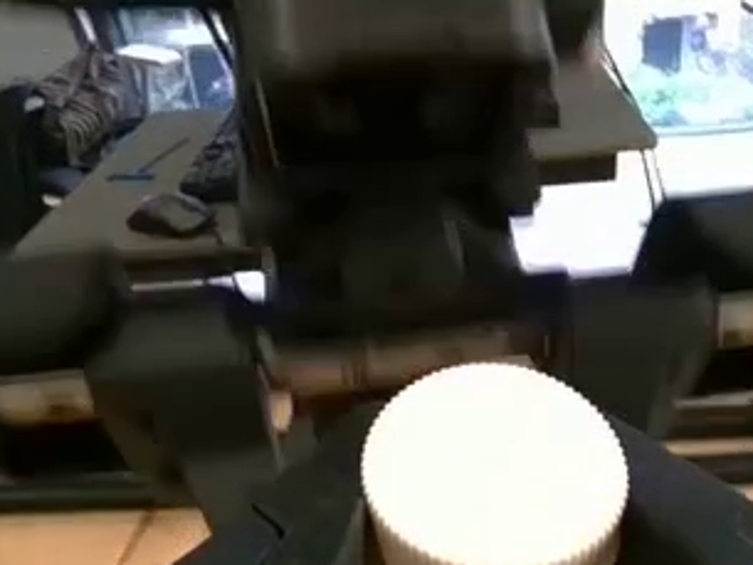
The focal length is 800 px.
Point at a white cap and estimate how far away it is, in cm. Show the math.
Location: (492, 452)
Edge pixels: (366, 492), (625, 492)
Apparent size = 625 − 366 = 259 px
True size ≈ 2.5 cm
Depth = focal length × true size / apparent size = 800 × 2.5 / 259 = 7.7 cm
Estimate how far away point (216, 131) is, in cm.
123.1
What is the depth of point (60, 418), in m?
0.142
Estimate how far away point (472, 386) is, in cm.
8.8
